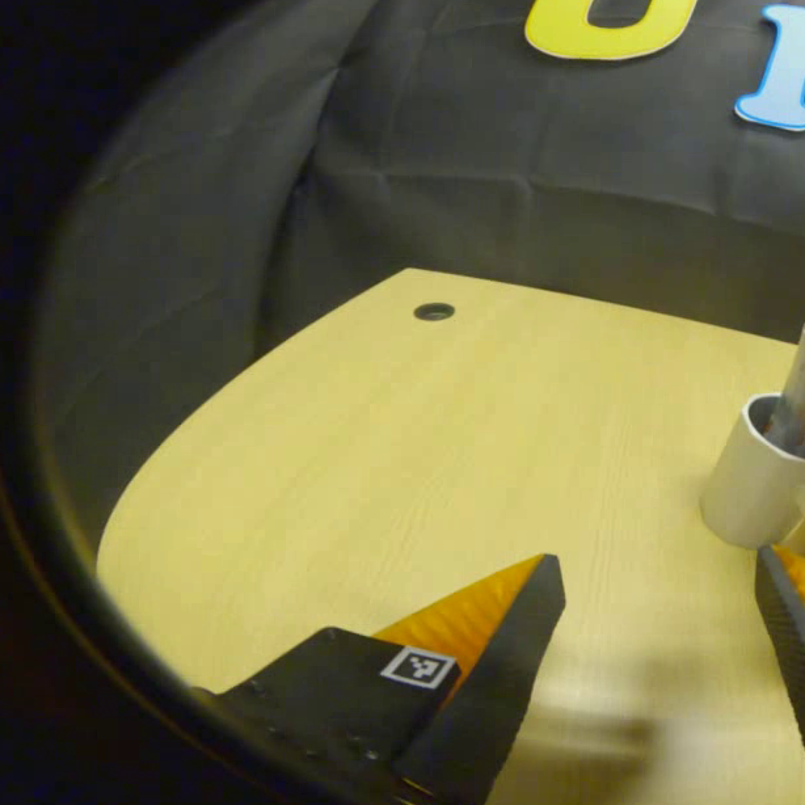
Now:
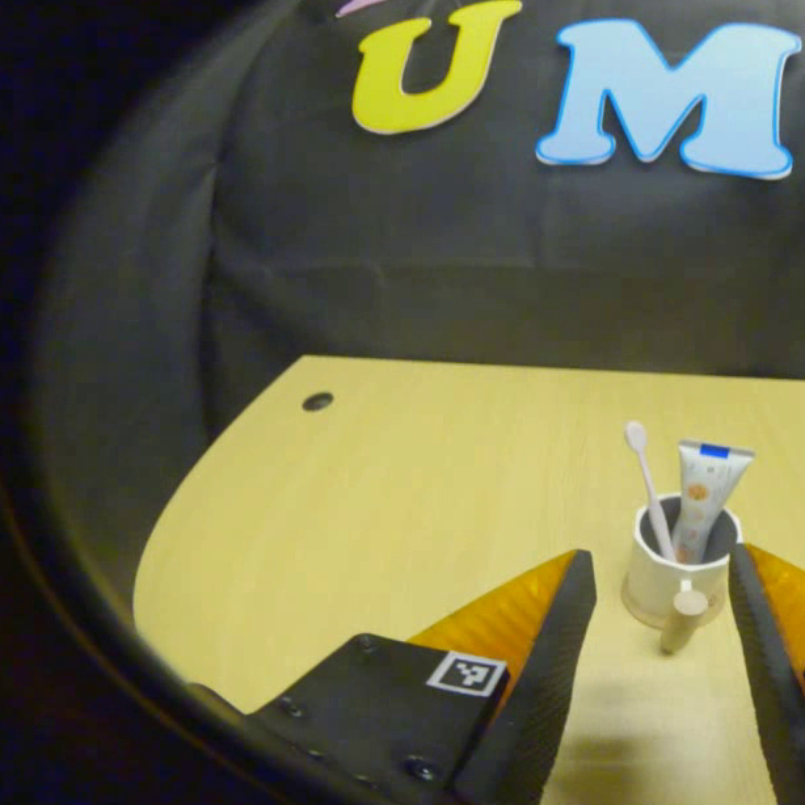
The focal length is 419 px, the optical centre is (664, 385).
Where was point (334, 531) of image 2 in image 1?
[470, 470]
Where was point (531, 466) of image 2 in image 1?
[716, 416]
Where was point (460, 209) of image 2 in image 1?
[650, 141]
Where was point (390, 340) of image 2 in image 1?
[521, 267]
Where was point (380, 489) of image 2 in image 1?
[535, 422]
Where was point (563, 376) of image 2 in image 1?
[715, 335]
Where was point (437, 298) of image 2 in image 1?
[596, 229]
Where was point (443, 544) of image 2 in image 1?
[637, 494]
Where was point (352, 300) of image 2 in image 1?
[485, 217]
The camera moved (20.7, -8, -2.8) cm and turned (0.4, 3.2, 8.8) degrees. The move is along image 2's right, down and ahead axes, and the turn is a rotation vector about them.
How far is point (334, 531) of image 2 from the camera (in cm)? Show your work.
Match in image 1: (470, 470)
Lens distortion: too large to triangulate
Estimated depth ≈ 33.9 cm
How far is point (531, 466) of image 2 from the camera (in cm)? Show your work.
Match in image 1: (716, 416)
Lens distortion: too large to triangulate
Estimated depth ≈ 50.4 cm
